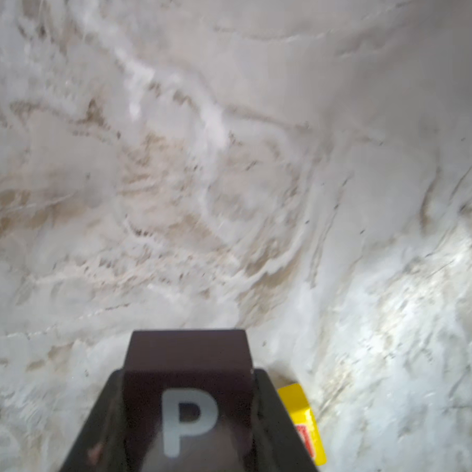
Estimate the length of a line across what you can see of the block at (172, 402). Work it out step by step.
Actual size: about 2.9 cm
Edges: (124, 403), (252, 401)
Apparent size = sqrt((252 - 124)^2 + (403 - 401)^2) = 128 px
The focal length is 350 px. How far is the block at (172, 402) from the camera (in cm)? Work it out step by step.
Depth = focal length * actual size / apparent size = 350 * 2.9 / 128 = 7.9 cm
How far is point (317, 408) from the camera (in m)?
0.185
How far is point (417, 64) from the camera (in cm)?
17.4
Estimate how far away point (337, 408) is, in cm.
18.5
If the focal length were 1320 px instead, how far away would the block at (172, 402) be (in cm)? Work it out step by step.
Depth = focal length * actual size / apparent size = 1320 * 2.9 / 128 = 29.9 cm
